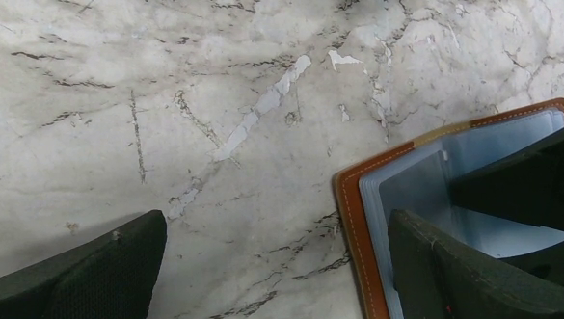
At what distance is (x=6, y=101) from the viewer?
0.130 meters

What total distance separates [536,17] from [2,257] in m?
0.334

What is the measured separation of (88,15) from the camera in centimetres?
14.1

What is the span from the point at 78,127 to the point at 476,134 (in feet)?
0.663

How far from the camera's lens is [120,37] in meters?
0.147

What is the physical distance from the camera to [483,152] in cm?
23.4

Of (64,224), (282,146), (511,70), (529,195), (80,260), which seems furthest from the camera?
(511,70)

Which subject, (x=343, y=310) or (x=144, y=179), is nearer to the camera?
(x=144, y=179)

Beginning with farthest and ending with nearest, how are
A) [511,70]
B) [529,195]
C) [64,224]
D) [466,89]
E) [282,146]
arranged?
[511,70], [466,89], [529,195], [282,146], [64,224]

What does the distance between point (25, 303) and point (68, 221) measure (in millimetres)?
71

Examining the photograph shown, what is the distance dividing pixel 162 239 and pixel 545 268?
0.127 metres

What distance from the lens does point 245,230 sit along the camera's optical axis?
17.2 cm

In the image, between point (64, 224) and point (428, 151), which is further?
point (428, 151)

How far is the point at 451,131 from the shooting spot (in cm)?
23.9

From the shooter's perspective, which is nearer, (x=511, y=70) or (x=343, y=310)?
(x=343, y=310)

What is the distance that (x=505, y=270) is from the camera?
3.47 inches

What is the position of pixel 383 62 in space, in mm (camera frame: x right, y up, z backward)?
(51, 49, -211)

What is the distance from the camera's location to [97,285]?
0.323 ft

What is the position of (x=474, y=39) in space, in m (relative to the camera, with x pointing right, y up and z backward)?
(0.117, 0.073, -0.250)

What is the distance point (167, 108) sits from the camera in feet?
0.509

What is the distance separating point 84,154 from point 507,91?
254mm

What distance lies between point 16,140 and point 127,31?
51 millimetres

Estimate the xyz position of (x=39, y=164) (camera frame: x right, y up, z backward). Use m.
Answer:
(-0.077, -0.002, -0.135)
